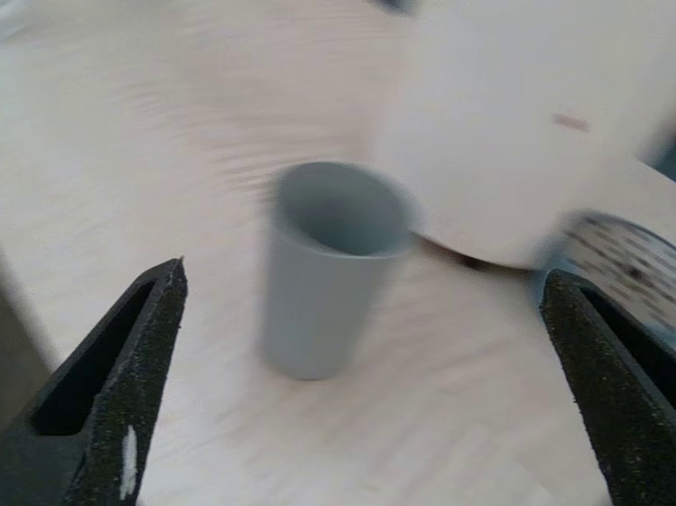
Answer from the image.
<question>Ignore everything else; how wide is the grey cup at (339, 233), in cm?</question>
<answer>The grey cup at (339, 233): about 6.0 cm.</answer>
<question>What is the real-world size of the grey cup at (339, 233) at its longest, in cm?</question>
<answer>I'd guess 12.7 cm.</answer>
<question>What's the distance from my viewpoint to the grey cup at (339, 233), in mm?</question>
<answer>I'd say 317 mm.</answer>
